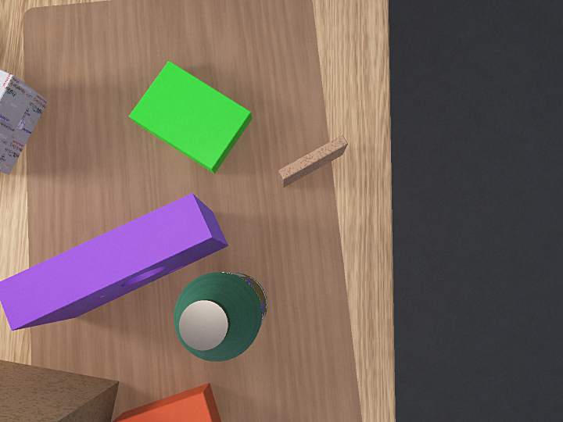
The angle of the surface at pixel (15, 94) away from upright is 0°.
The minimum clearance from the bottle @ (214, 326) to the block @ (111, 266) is 2.6 centimetres.
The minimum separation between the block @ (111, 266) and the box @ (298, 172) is 7.9 centimetres.
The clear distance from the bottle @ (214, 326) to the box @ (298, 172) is 10.0 centimetres.
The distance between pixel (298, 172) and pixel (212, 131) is 10.2 centimetres.
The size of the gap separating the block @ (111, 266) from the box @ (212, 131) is 4.1 centimetres.
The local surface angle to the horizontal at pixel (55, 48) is 0°.
